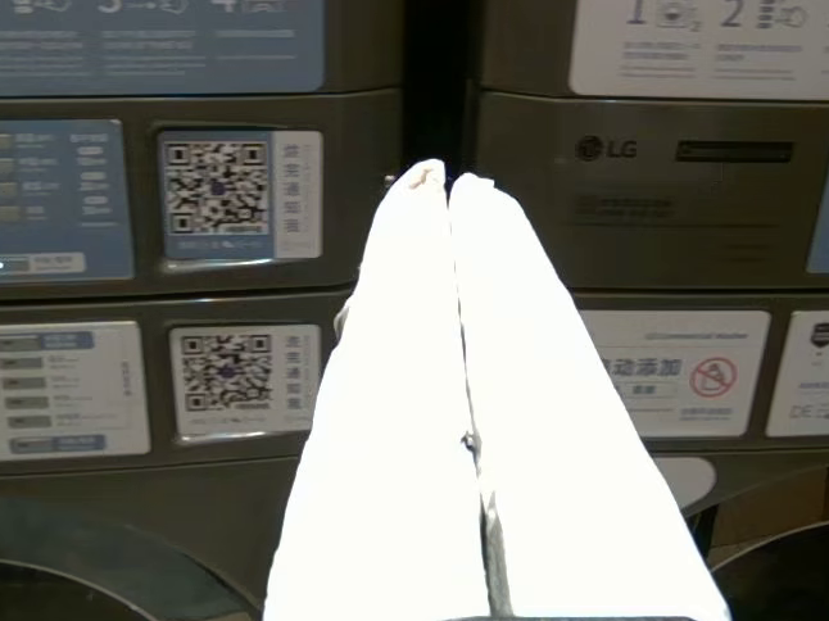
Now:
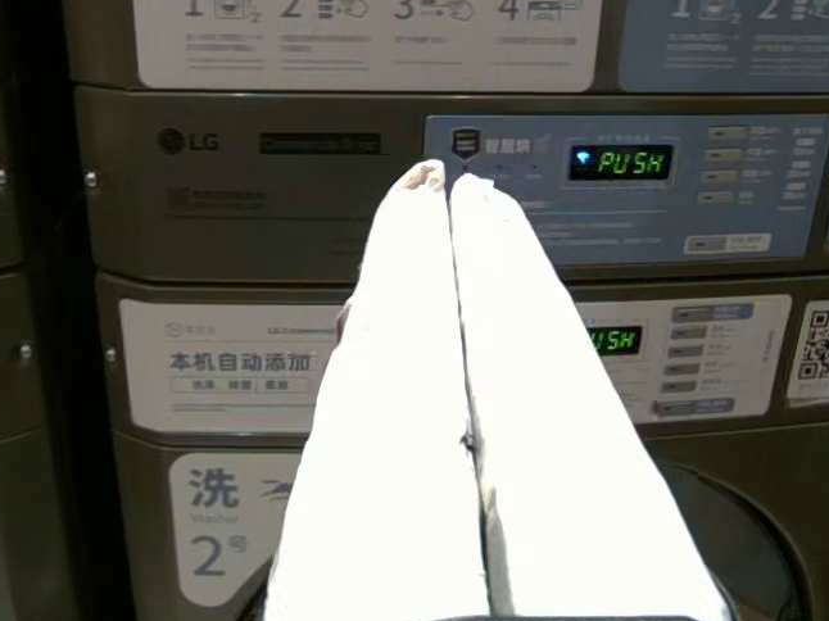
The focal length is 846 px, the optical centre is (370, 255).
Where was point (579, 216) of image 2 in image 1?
out of view
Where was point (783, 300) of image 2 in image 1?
out of view
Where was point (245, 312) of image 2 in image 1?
[627, 318]
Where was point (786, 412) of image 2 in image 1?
out of view
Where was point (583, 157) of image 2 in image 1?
out of view
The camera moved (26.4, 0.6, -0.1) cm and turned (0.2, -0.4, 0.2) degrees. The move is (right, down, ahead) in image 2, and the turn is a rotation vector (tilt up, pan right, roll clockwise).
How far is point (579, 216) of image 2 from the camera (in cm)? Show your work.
Match in image 1: out of view, so can't triangulate
Depth ≈ 56.1 cm
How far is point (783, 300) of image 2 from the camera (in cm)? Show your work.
Match in image 1: out of view, so can't triangulate
Depth ≈ 60.7 cm
